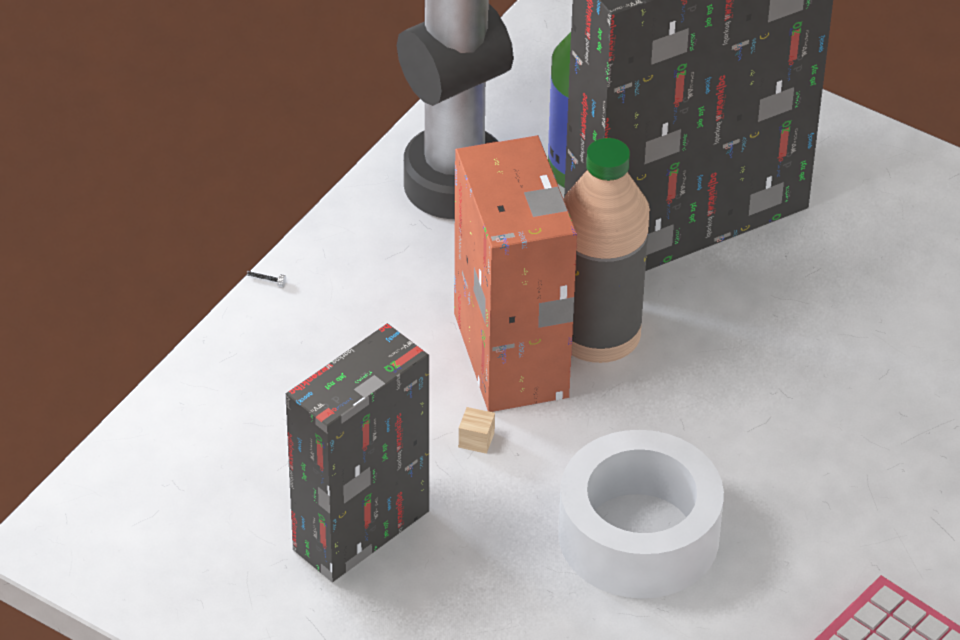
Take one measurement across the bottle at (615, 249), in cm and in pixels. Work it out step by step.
Actual span: about 5.1 cm
Opposite edges: (576, 251), (646, 248)
Span in pixels = sqrt((646 - 576)^2 + (251 - 248)^2) = 70 px
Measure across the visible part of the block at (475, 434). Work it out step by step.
Actual span: about 2.9 cm
Opposite edges: (472, 450), (480, 410)
Span in pixels = sqrt((480 - 472)^2 + (450 - 410)^2) = 41 px
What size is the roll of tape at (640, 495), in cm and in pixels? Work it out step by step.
Actual span: about 12.2 cm
Opposite edges: (633, 597), (646, 430)
Span in pixels = sqrt((646 - 633)^2 + (597 - 430)^2) = 168 px
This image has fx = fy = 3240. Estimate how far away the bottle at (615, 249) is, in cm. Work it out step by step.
Distance = focal length * actual span / span in pixels = 3240 * 5.1 / 70 = 236.1 cm
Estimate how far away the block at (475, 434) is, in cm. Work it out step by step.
Distance = focal length * actual span / span in pixels = 3240 * 2.9 / 41 = 229.2 cm
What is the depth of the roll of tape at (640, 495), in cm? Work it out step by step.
Distance = focal length * actual span / span in pixels = 3240 * 12.2 / 168 = 235.3 cm
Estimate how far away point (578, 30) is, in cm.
229.4
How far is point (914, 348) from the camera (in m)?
2.40
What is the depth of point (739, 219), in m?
2.46
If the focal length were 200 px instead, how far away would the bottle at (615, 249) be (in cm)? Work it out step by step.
Distance = focal length * actual span / span in pixels = 200 * 5.1 / 70 = 14.6 cm
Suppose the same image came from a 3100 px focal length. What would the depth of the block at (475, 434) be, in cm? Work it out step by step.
Distance = focal length * actual span / span in pixels = 3100 * 2.9 / 41 = 219.3 cm
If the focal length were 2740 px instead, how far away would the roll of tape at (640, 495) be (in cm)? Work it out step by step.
Distance = focal length * actual span / span in pixels = 2740 * 12.2 / 168 = 199.0 cm
